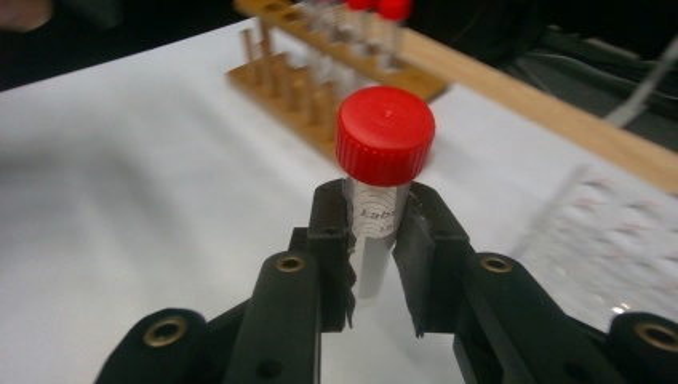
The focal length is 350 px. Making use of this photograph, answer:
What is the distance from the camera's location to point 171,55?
44.8 cm

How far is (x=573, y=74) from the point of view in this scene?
62.13 inches

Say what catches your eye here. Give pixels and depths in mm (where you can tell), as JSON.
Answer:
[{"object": "wooden rack", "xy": [336, 72], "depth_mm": 313}, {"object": "clear plastic rack", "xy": [624, 240]}, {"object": "red cap", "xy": [384, 136], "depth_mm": 57}]

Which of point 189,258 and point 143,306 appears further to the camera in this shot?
point 189,258

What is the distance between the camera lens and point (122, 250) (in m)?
0.256

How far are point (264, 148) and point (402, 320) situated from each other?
0.199 metres

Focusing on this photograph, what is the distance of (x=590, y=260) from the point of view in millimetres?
177

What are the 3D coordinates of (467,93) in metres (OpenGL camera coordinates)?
(0.148, 0.112, -0.396)

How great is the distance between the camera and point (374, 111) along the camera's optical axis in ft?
0.200

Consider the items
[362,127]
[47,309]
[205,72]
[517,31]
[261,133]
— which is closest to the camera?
[362,127]

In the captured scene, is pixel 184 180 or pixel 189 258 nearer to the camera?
pixel 189 258

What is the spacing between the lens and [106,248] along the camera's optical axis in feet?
0.841

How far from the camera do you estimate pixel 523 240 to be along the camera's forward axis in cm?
26.6

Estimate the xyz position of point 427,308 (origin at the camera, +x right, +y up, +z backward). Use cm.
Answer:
(2.0, -2.6, -7.7)

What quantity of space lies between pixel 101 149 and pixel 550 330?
1.254ft

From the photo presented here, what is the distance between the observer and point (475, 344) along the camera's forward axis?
0.068 meters

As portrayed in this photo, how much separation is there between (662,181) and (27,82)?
28.23 inches

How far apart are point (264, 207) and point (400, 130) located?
0.239 m
